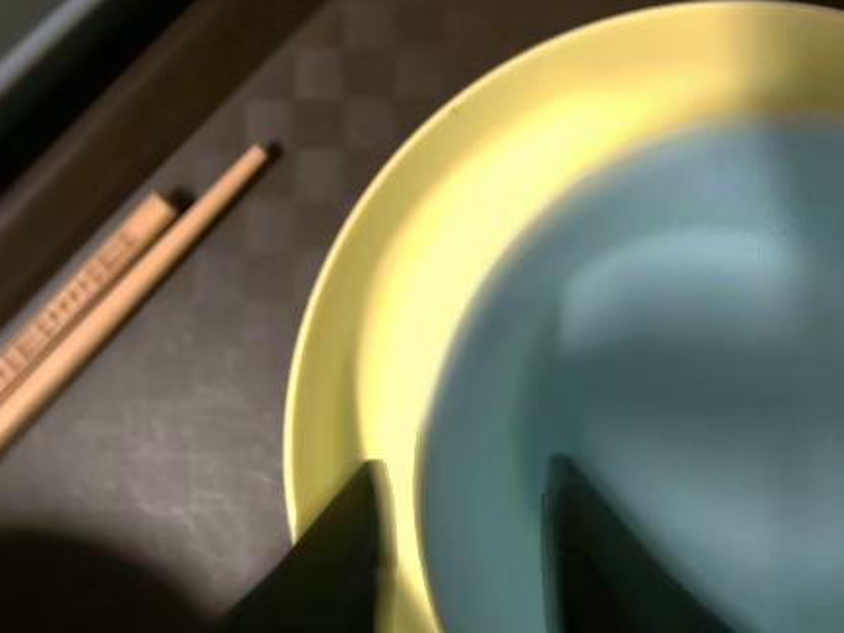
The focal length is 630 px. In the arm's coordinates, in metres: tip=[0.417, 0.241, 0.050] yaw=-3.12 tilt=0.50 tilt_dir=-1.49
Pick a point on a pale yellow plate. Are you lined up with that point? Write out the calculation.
Pale yellow plate: pixel (664, 68)
Where the gripper would land: (461, 452)
Error right in the picture ≈ 0.045 m
Error up in the picture ≈ 0.084 m
Picture right, in the arm's axes = (cos(yaw), sin(yaw)) = (cos(-3.12), sin(-3.12)) = (-1.000, -0.022)
Picture up, in the arm's axes = (-sin(yaw), cos(yaw)) = (0.022, -1.000)
Move = error right × picture right + error up × picture up = 0.045 × (-1.000, -0.022) + 0.084 × (0.022, -1.000) = (-0.043, -0.085) m
Target = tip + move = (0.417, 0.241) + (-0.043, -0.085) = (0.374, 0.156) m
Length of the move = √((-0.043)² + (-0.085)²) = 0.095 m
Lined up (within 0.02 m)? 0.095 ≥ 0.02, so no
